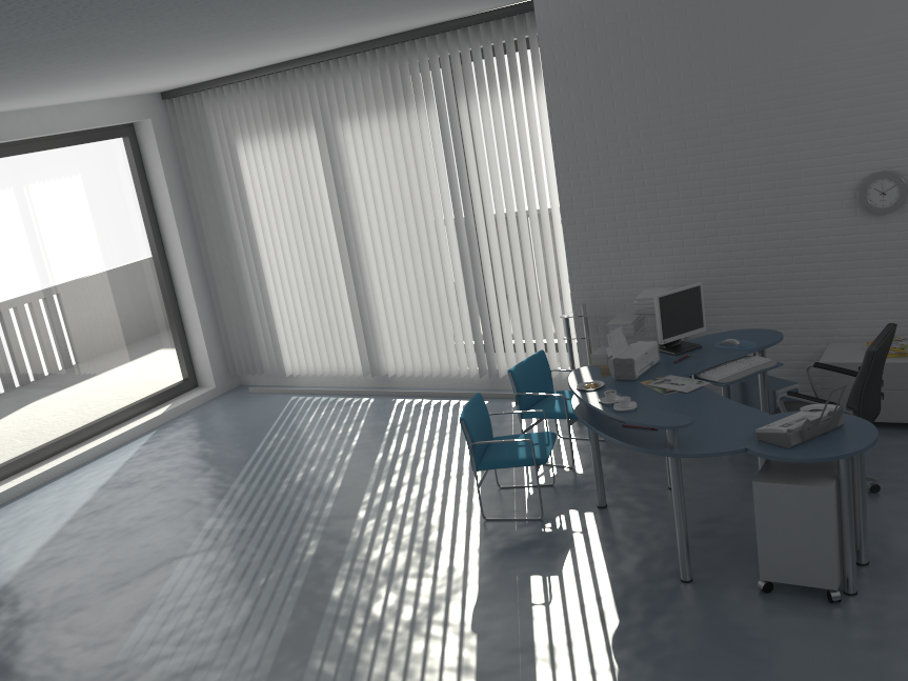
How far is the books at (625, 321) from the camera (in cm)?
718.9
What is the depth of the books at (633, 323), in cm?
720.1
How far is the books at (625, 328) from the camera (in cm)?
721.1
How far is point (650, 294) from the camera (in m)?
6.99
